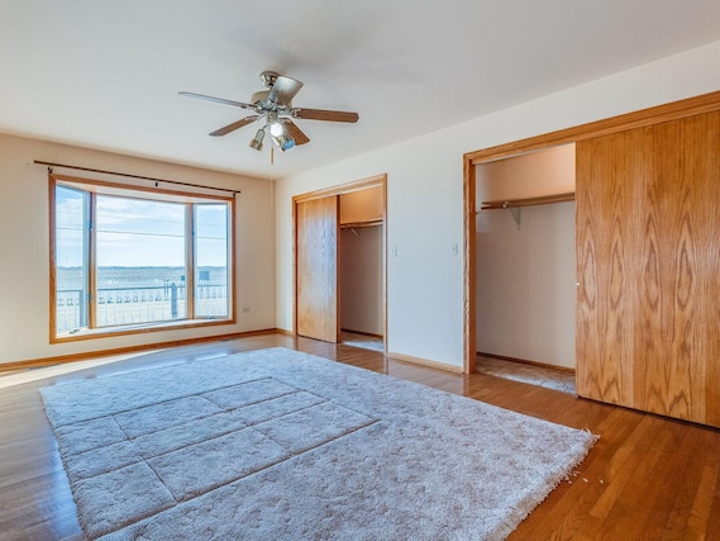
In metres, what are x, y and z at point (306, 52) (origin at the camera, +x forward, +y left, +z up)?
(2.58, 0.37, 1.49)

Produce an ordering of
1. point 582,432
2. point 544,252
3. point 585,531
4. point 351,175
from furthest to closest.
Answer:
point 351,175 → point 544,252 → point 582,432 → point 585,531

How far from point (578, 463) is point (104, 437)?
2.81m

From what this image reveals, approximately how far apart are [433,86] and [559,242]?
2205 millimetres

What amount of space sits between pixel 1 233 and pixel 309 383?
3.87 m

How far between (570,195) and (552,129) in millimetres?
837

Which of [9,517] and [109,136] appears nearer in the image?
[9,517]

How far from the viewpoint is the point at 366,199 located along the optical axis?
6.11 m

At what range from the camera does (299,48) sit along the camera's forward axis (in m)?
2.54

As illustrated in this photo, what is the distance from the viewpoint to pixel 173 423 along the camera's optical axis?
257 cm

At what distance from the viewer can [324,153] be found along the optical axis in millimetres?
4992

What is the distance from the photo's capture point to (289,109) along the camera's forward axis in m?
2.83

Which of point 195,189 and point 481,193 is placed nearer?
point 481,193

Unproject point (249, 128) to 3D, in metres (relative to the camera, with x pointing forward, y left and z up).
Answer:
(3.98, 1.16, 1.50)

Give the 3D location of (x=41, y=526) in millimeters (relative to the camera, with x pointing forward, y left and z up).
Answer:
(1583, 1347, -1079)

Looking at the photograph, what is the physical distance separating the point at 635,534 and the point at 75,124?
17.7 feet

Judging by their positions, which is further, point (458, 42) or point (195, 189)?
point (195, 189)

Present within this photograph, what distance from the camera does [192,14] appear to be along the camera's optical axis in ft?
7.22

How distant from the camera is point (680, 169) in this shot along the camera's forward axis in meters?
2.68

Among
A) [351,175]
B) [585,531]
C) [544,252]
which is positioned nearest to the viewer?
[585,531]

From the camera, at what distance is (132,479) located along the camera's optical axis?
1.88 m

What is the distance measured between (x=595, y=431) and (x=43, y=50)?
4513 mm

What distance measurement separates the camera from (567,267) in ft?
13.2
